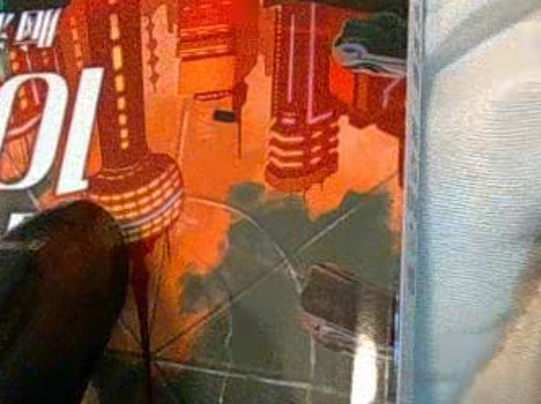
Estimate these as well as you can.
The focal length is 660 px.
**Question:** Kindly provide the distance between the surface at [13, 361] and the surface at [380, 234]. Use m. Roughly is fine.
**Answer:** 0.05m.

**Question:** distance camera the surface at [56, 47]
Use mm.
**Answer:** 123mm.

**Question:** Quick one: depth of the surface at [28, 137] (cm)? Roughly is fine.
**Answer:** 12cm.

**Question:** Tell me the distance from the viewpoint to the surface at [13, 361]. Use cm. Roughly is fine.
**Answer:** 7cm.

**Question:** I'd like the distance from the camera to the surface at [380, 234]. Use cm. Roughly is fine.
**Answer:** 10cm.

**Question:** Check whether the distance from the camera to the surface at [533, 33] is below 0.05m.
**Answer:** No.

